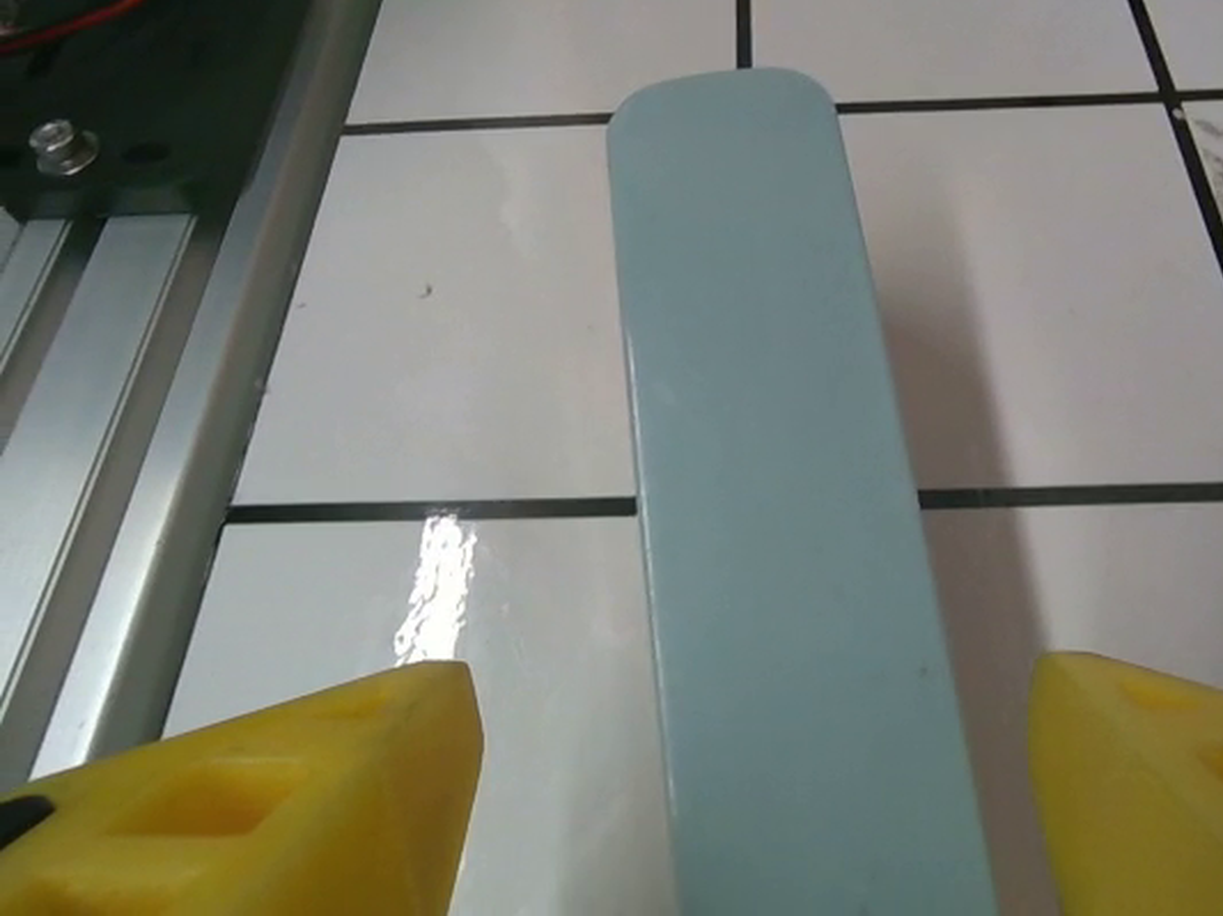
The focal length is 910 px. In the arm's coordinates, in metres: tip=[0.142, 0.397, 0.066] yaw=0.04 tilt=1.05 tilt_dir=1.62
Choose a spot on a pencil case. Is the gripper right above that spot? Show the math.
Pencil case: pixel (781, 506)
Where the gripper would land: (753, 709)
Offset right in the image ≈ 0.004 m
Offset up in the image ≈ 0.021 m
Image right, in the arm's axes = (cos(yaw), sin(yaw)) = (cos(0.04), sin(0.04)) = (0.999, 0.040)
Image up, in the arm's axes = (-sin(yaw), cos(yaw)) = (-0.040, 0.999)
Move = offset right × image right + offset up × image up = 0.004 × (0.999, 0.040) + 0.021 × (-0.040, 0.999) = (0.003, 0.021) m
Goal = tip + move = (0.142, 0.397) + (0.003, 0.021) = (0.145, 0.418) m
Distance to move = √(0.003² + 0.021²) = 0.021 m
Lined up (within 0.02 m)? 0.021 ≥ 0.02, so no
